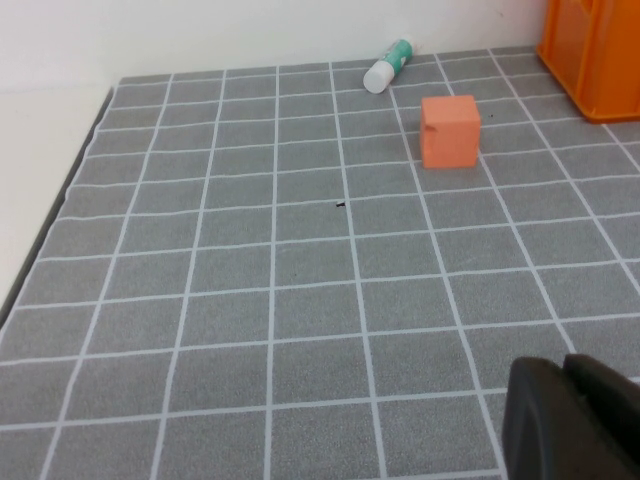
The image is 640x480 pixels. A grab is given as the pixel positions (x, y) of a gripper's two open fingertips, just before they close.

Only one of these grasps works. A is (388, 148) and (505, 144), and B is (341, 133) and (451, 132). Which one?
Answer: A

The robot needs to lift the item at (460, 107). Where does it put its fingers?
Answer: [[404, 147], [487, 142]]

